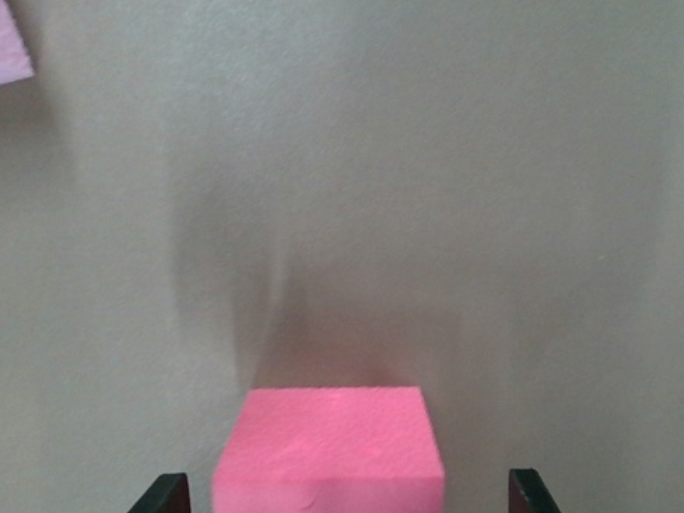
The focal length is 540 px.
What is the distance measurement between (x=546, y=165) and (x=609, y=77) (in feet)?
0.112

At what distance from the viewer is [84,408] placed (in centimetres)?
18.8

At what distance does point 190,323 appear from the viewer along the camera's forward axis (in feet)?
0.605

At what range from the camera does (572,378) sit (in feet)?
0.607

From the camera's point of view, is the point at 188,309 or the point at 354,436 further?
the point at 188,309

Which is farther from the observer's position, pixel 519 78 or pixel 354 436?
pixel 519 78

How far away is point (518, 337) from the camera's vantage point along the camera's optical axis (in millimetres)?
183

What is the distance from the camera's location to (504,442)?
18.8cm

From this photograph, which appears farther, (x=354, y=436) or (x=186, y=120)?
(x=186, y=120)

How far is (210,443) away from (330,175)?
3.99 inches

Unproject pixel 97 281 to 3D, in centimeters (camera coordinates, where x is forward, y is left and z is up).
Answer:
(18.3, 8.0, -0.8)

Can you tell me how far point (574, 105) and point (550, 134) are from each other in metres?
0.012

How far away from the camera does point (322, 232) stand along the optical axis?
180 mm

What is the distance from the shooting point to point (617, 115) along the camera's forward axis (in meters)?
0.172

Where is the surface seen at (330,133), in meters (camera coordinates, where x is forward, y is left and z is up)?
(0.175, 0.003, 0.039)

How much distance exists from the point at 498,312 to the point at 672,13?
111 millimetres

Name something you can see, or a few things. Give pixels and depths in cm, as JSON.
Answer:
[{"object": "red block", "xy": [333, 434], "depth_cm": 15.2}]

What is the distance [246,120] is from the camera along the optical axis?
0.575ft
